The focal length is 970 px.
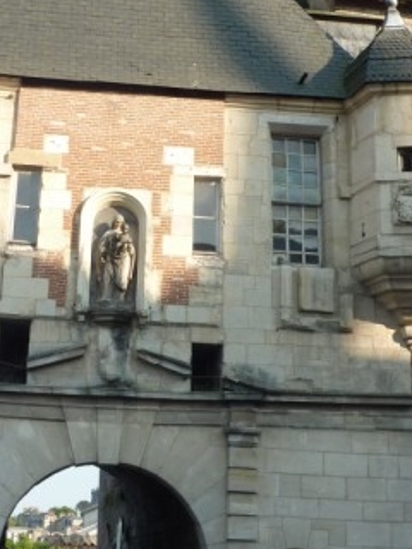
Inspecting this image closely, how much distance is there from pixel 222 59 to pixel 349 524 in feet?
22.9

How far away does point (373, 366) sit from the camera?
13.3m

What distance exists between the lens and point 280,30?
51.0 ft

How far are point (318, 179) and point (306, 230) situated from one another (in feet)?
2.87

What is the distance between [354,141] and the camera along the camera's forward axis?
14.2 meters

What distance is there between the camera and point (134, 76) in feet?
46.1

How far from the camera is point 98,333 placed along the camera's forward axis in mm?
12799

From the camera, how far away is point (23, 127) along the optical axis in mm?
13573

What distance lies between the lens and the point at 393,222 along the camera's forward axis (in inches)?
521

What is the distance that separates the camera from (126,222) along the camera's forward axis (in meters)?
13.5

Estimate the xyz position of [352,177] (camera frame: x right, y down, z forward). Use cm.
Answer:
(209, -140, 1407)

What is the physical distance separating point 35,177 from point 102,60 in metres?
2.09

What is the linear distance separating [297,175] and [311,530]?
16.7ft

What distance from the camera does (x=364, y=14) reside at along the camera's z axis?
58.4 ft

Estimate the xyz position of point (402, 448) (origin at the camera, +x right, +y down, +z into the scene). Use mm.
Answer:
(2550, 2268, 12929)

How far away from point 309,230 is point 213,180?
1558mm

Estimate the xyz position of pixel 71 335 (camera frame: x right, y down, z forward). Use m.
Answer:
(-1.79, 0.80, 12.77)

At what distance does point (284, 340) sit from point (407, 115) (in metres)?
3.62
